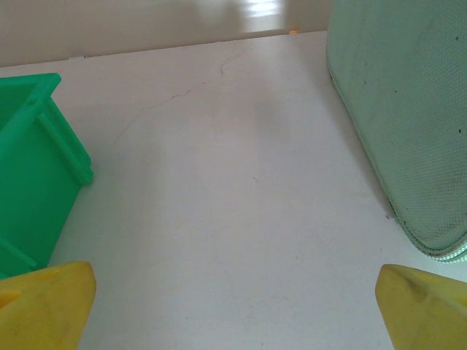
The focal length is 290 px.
Do you know how far the fingertips are from the large mint-green case at 408,116? Answer in a sentence. -> The large mint-green case at 408,116 sits 14.0 cm from the gripper's fingertips.
how far r the fingers from the green bin at 33,168
Answer in a sentence. -> Measured from the fingertips, the green bin at 33,168 is 14.7 cm away.
